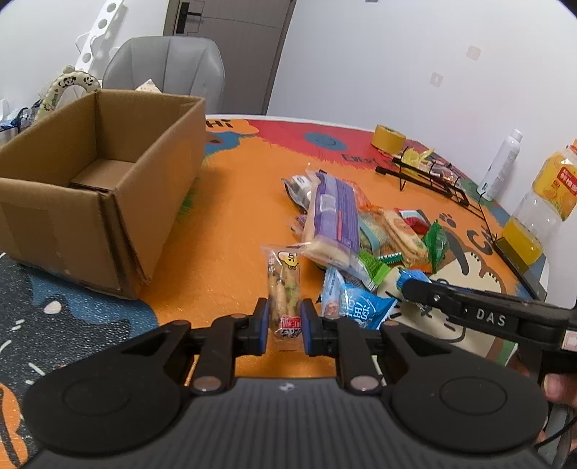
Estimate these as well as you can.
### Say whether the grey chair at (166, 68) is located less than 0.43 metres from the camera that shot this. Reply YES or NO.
NO

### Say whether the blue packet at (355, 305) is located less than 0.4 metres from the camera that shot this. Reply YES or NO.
YES

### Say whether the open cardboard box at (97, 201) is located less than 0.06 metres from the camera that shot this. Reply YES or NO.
NO

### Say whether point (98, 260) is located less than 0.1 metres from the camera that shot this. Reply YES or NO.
NO

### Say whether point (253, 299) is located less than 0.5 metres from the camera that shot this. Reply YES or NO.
YES

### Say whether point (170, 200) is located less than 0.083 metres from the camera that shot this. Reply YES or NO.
NO

